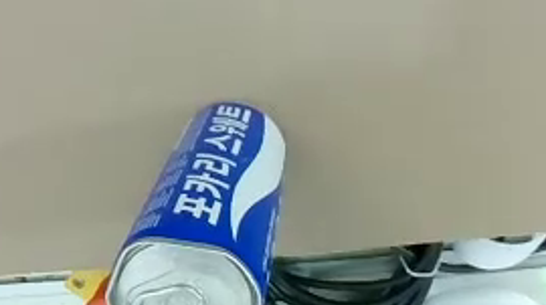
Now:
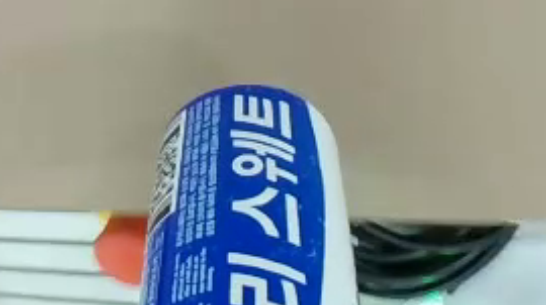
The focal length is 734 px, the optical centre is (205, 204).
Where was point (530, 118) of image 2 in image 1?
[395, 154]
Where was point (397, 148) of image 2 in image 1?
[302, 189]
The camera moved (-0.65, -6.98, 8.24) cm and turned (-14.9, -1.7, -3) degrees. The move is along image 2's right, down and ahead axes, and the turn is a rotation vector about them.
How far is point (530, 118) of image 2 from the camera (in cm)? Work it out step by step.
In image 1: (395, 154)
Lens distortion: too large to triangulate
Depth by eye ≈ 21.4 cm
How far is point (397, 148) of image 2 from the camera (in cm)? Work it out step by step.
In image 1: (302, 189)
Lens distortion: small
With the camera's turn undone = (302, 189) rotated by (14.9, 1.7, 3) degrees = (335, -2)
Parallax in y = -2 - 148 = -150 px
Pixels from centre = -2 - 204 = -206 px
Depth = (focal length * move down - pixels from centre * move ahead) / parallax = (734 * (-6.98) - (-206) * 8.24) / (-150) = (-5123.32 - (-1697.44)) / (-150) = -3425.88 / (-150) = 22.8 cm
